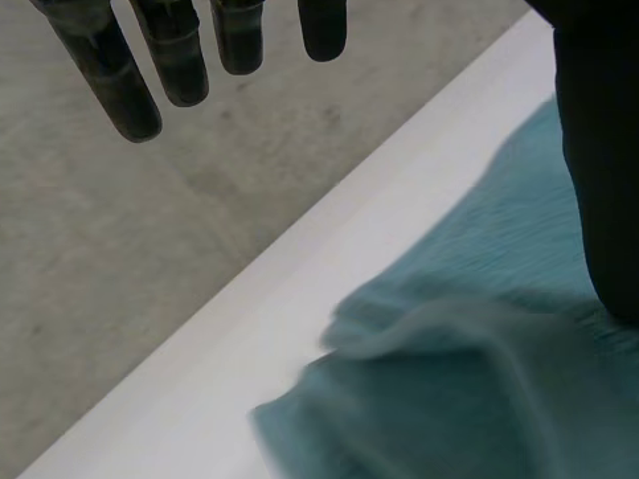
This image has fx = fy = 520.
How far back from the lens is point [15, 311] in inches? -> About 21.0 in
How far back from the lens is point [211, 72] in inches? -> About 24.2 in
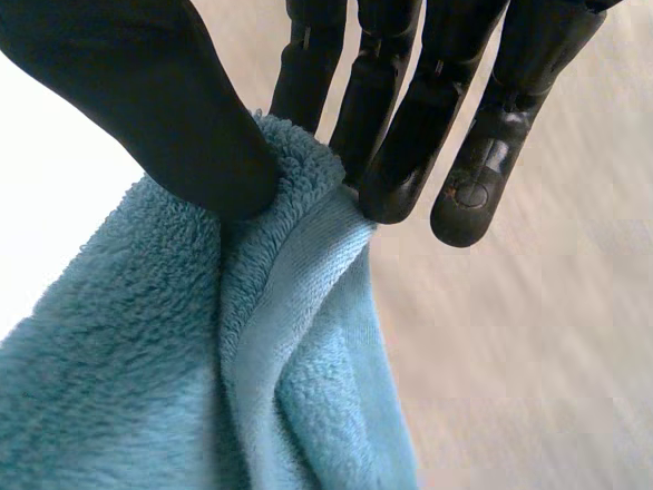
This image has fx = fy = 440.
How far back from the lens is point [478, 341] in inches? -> About 21.5 in
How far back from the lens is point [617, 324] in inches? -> About 20.2 in
